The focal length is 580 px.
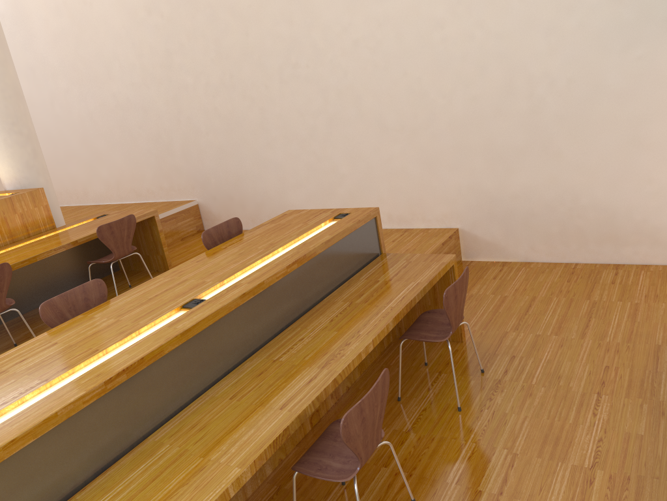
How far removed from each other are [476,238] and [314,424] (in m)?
2.61

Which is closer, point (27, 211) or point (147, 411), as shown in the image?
point (147, 411)

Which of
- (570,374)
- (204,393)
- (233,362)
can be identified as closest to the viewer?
(204,393)

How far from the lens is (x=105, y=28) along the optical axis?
659cm

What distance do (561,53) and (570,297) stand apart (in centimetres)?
180

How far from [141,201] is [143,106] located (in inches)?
48.4

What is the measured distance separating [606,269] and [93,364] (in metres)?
3.84

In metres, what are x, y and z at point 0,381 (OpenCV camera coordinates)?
(-1.30, 0.51, 2.26)

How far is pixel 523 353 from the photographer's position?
356cm

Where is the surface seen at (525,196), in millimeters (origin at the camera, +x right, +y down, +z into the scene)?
(1594, -447, 4801)

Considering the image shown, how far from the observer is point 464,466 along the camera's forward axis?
269 centimetres

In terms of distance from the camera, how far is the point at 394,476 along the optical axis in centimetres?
271

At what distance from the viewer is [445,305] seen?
2.96 m

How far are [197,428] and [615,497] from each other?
1723mm

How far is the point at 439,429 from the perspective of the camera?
2987 mm

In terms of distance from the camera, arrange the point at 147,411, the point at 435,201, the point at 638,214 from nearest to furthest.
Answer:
the point at 147,411 → the point at 638,214 → the point at 435,201

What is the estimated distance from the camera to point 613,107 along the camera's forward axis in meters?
4.25

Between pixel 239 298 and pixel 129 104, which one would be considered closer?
pixel 239 298

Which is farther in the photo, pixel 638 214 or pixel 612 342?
pixel 638 214

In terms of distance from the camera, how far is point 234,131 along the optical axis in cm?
615

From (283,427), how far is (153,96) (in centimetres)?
535

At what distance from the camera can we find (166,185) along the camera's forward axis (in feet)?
22.9

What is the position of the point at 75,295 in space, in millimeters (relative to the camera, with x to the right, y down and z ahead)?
(-1341, 236, 3007)
